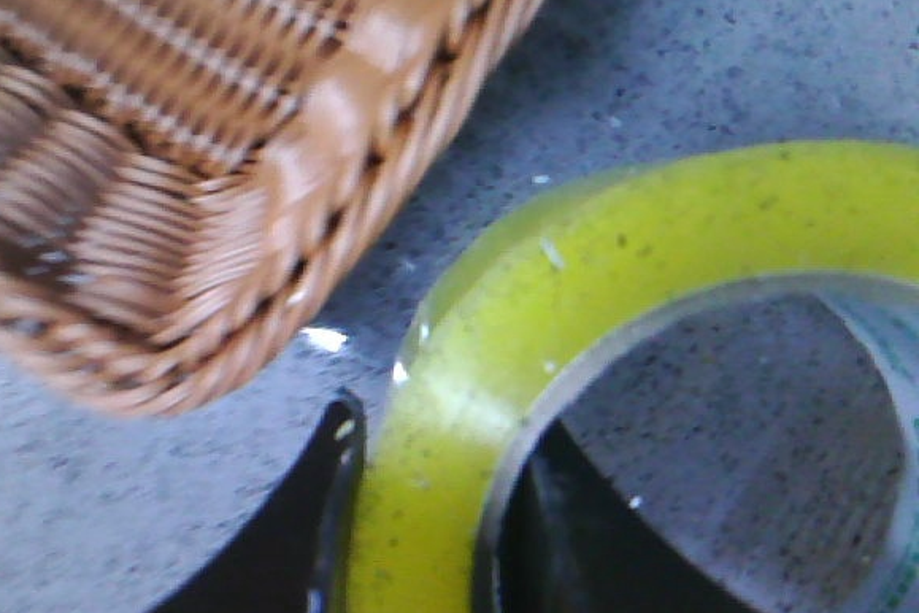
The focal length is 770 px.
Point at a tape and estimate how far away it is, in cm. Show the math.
Position in the image: (607, 250)
Edges: (353, 537), (845, 141)
Size in pixels = √((845 − 353)² + (537 − 141)²) = 632 px
Actual size ≈ 7.1 cm
Distance from the camera = focal length × actual size / size in pixels = 770 × 7.1 / 632 = 8.7 cm
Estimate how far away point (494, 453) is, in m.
0.09
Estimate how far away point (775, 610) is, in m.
0.21
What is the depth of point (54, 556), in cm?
22.6
